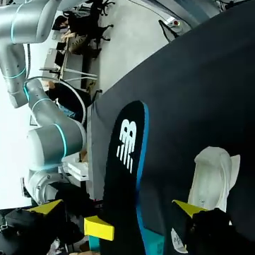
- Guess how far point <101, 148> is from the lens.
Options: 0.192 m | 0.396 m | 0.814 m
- 0.814 m
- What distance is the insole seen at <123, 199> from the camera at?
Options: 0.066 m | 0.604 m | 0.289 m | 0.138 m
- 0.138 m
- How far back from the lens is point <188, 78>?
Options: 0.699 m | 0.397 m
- 0.397 m
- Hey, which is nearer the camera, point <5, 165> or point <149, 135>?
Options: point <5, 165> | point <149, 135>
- point <149, 135>
